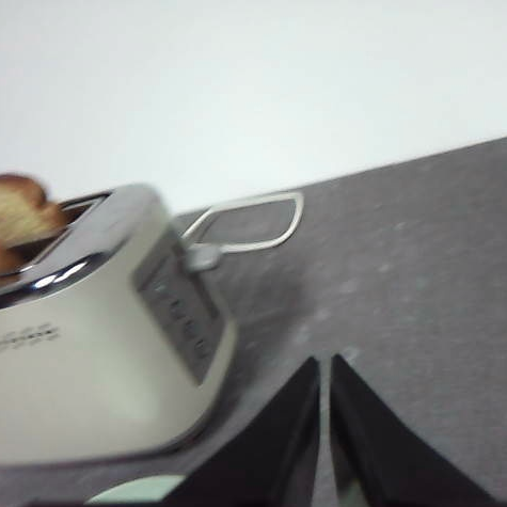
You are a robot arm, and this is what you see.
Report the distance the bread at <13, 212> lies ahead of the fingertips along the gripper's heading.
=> Approx. 25.8cm.
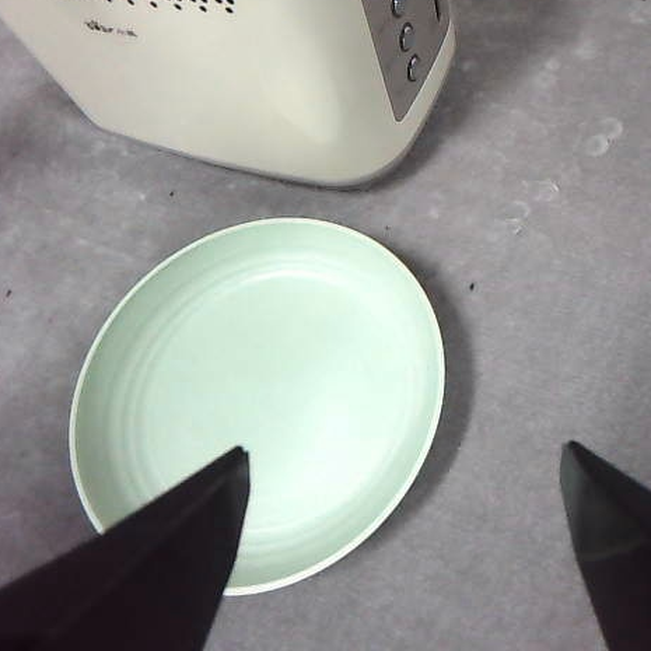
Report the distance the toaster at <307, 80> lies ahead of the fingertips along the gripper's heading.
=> Approx. 22.0cm.
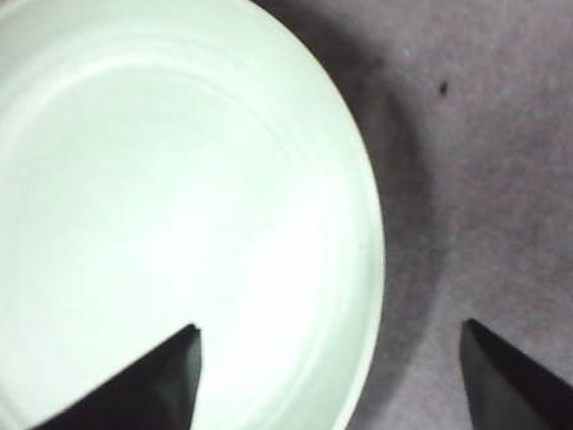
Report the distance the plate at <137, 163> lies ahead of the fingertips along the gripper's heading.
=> Approx. 10.3cm.
